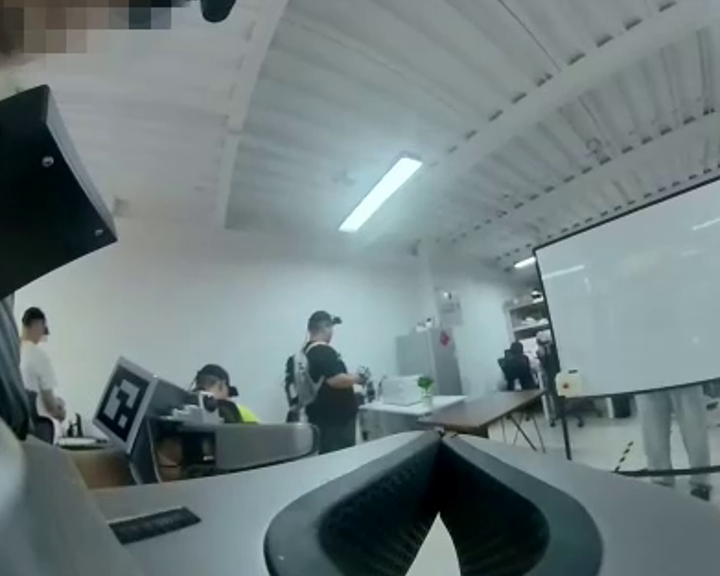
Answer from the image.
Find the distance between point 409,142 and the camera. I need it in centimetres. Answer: roughly 259 cm
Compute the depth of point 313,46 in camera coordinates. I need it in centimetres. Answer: roughly 165 cm
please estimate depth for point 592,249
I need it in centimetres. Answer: roughly 110 cm
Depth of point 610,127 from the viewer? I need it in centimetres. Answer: roughly 199 cm
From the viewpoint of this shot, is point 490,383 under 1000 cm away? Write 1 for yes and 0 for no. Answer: 1
